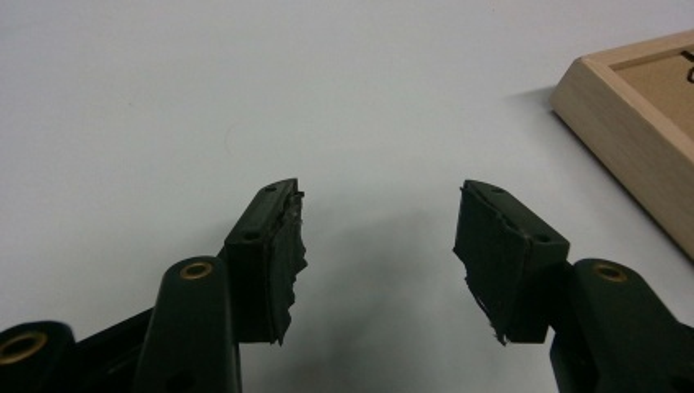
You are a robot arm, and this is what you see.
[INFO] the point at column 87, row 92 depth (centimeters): 16.5
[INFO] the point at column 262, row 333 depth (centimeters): 7.5
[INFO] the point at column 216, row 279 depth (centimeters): 6.5
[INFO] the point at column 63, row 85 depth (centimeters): 16.7
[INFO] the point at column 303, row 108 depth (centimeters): 16.6
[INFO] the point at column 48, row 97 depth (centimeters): 16.2
